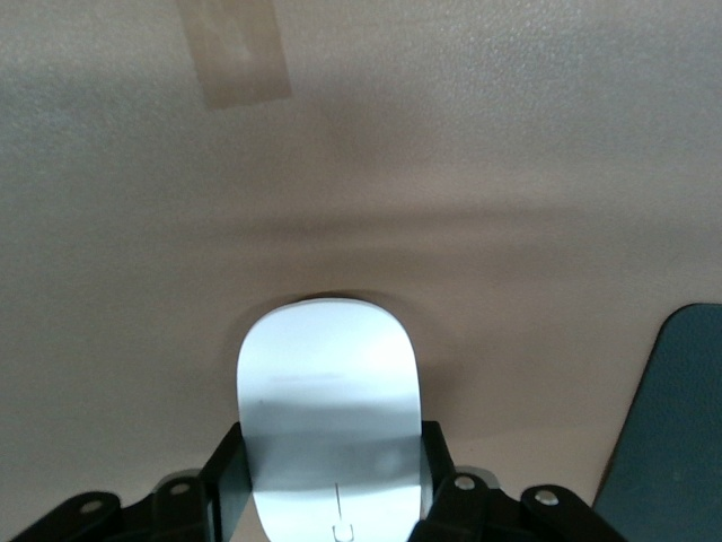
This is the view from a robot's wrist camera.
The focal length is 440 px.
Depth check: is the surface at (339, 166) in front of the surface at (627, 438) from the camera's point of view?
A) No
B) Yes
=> B) Yes
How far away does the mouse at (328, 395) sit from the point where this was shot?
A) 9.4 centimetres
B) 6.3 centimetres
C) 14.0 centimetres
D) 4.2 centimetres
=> C) 14.0 centimetres
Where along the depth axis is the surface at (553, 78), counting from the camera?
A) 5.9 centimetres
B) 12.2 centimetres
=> B) 12.2 centimetres
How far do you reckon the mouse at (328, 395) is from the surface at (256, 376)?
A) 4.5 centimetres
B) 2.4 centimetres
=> B) 2.4 centimetres
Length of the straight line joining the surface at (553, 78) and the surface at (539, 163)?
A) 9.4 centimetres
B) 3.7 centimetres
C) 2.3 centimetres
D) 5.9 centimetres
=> C) 2.3 centimetres
